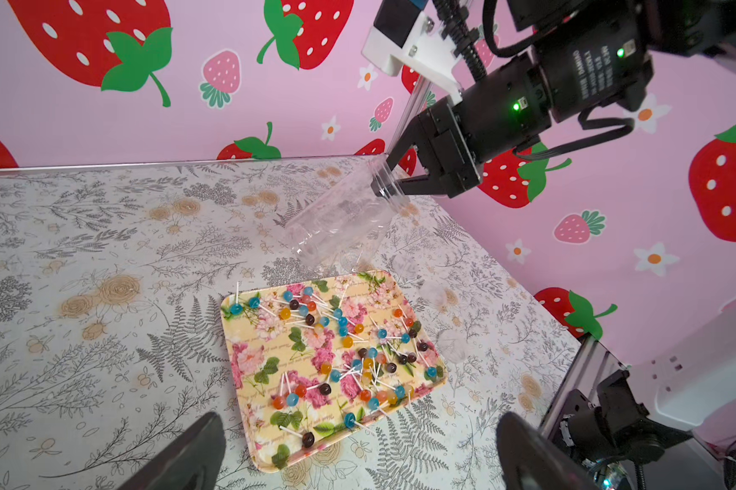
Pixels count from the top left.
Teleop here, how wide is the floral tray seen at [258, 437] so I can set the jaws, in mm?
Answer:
292 mm
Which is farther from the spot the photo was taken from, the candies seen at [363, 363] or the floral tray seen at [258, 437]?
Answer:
the candies
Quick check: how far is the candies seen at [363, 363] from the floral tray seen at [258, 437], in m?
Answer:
0.153 m
